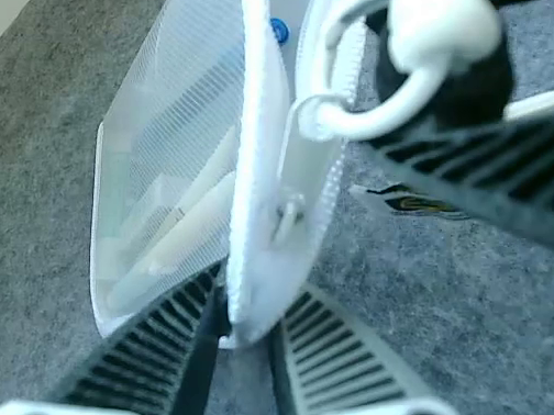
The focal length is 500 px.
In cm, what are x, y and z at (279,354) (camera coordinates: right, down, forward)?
(0.1, 2.9, 9.9)

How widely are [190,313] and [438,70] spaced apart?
6.9cm

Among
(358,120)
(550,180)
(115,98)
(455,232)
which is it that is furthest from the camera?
(115,98)

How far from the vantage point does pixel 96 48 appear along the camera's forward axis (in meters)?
0.319

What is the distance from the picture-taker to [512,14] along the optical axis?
236 millimetres

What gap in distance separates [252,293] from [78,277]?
0.632 ft

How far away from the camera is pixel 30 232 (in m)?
0.291

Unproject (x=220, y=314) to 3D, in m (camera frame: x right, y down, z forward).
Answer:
(-0.013, 0.025, 0.114)

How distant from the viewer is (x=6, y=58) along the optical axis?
1.141 ft

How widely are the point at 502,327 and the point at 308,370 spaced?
135 mm

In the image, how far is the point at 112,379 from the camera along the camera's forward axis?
0.289 ft

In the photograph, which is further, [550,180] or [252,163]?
[252,163]

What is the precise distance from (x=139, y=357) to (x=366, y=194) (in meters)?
0.157

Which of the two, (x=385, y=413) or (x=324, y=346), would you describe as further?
(x=324, y=346)

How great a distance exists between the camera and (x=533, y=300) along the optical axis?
0.197 metres

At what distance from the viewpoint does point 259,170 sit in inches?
3.92

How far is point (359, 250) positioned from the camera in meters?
0.224

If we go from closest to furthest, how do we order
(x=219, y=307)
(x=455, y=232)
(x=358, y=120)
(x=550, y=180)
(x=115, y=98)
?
1. (x=550, y=180)
2. (x=358, y=120)
3. (x=219, y=307)
4. (x=455, y=232)
5. (x=115, y=98)

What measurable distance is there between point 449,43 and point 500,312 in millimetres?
158

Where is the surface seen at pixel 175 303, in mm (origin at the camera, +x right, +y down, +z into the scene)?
(-23, 21, 110)

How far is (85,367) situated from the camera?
9.0 cm

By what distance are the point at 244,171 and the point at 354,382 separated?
0.044 m
